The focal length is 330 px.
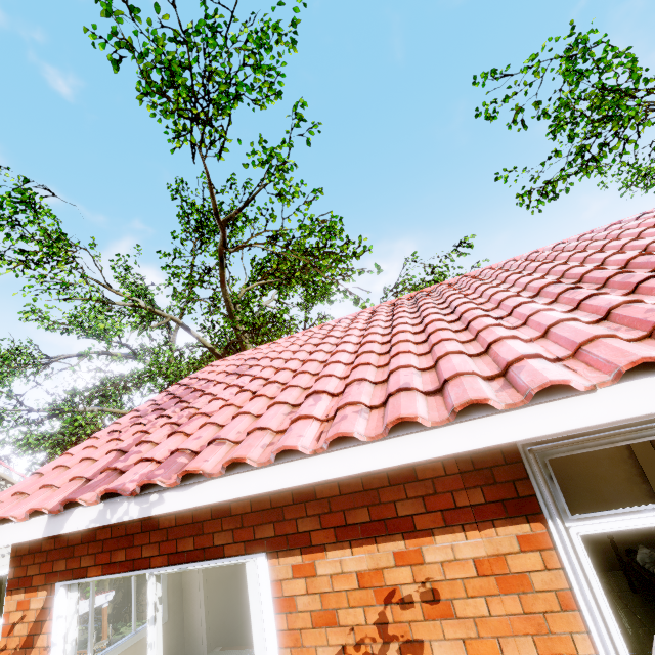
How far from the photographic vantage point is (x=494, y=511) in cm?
265

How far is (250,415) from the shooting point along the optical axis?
3939 millimetres

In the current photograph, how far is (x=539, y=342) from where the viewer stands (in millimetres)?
3012

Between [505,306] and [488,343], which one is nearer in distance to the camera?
[488,343]

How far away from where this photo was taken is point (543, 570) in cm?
245

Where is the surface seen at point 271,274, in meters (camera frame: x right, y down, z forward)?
(-2.57, -2.43, 15.09)

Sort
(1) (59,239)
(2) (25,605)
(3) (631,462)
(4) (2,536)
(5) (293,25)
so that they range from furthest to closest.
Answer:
(1) (59,239) > (5) (293,25) > (3) (631,462) > (2) (25,605) > (4) (2,536)

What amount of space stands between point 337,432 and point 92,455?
419 centimetres

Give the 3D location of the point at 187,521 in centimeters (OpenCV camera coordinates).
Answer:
(-155, 215, 363)

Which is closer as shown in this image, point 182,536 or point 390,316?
point 182,536

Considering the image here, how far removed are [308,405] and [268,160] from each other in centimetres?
709

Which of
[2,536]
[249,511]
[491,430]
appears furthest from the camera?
[2,536]

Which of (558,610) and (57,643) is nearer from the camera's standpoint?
(558,610)

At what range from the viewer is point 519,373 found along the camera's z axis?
2.45m

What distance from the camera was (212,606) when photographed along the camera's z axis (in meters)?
6.43

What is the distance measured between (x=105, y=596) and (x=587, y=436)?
1961cm

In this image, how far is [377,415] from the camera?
2.86m

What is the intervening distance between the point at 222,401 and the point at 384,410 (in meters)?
3.11

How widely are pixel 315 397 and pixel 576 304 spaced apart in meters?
2.89

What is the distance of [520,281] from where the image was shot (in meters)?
5.02

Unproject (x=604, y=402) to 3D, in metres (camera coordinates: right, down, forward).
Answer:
(1.76, 0.48, 2.09)

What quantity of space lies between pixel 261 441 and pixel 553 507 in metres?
2.44

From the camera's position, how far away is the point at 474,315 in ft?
13.6
